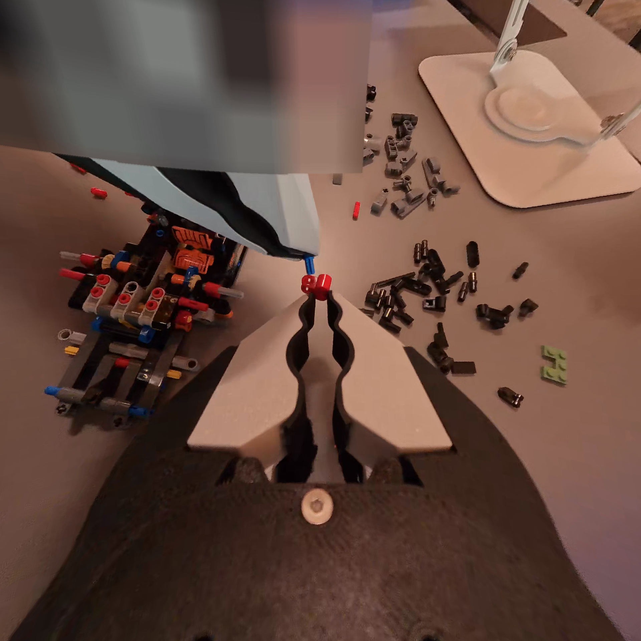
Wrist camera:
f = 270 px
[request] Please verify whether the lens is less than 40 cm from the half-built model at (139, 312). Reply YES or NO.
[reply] YES
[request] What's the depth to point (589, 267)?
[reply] About 22.2 cm.
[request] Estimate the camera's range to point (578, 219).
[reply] Close to 24.1 cm.
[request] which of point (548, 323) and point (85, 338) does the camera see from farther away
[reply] Probably point (548, 323).
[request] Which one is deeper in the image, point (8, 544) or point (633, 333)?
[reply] Point (633, 333) is the farther one.
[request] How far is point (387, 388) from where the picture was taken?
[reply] I'd say 7.9 cm.
